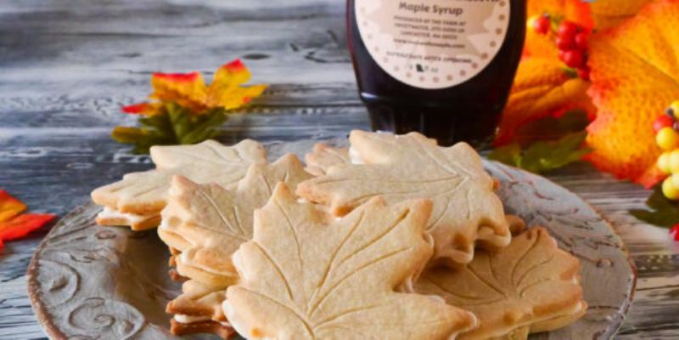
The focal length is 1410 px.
Can you tell me whether the orange maple leaf decoration located at (199, 90) or the maple leaf shaped cookie located at (419, 180) is closer to the camera?
The maple leaf shaped cookie
Please compute the straight-line distance between the orange maple leaf decoration located at (199, 90) and the maple leaf shaped cookie located at (419, 180). Say it as you would aloud.
Twenty-one centimetres
